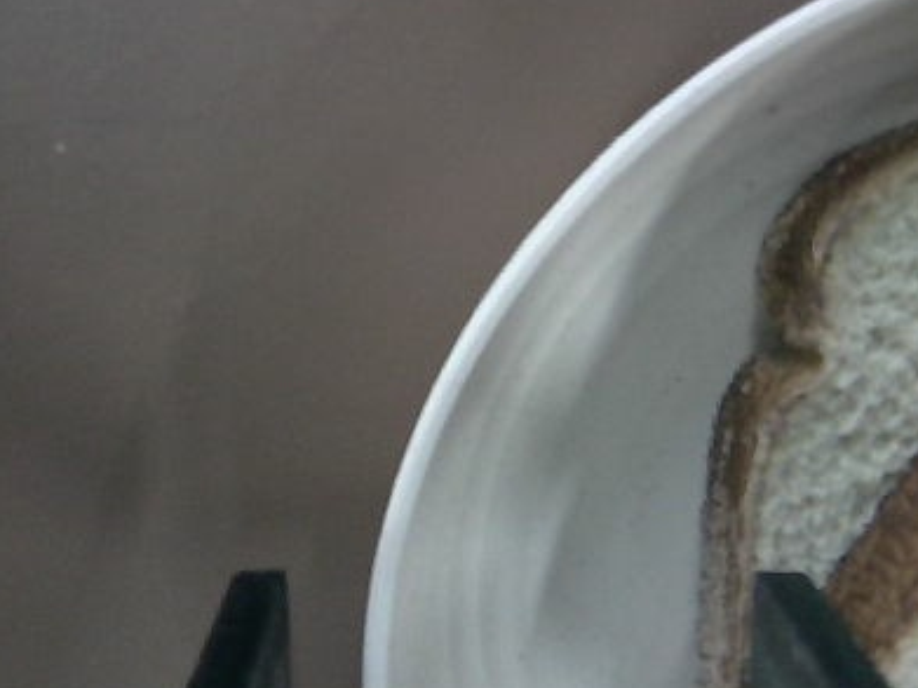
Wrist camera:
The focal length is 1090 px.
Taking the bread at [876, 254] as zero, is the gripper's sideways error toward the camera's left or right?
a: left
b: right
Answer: a
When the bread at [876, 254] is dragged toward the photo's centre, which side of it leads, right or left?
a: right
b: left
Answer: b
